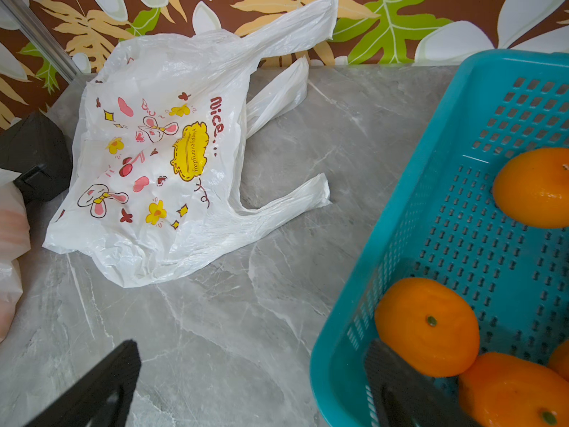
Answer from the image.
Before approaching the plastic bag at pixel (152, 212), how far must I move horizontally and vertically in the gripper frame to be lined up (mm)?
Aligning the claw with the plastic bag at pixel (152, 212) in gripper coordinates takes 156mm to the left and 77mm down.
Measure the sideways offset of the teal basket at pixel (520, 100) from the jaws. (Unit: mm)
The side offset from the fingertips to the teal basket works out to 271mm to the right.
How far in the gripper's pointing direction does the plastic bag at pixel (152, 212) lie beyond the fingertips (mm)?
Projected onto the approach axis, the distance from the fingertips to the plastic bag at pixel (152, 212) comes to 277mm.
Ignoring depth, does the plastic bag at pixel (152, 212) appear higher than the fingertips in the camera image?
Yes.
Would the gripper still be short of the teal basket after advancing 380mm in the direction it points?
no
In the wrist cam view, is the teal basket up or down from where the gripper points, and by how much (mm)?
The gripper's vertical error to the teal basket, expressed in its own frame, is 76mm up.
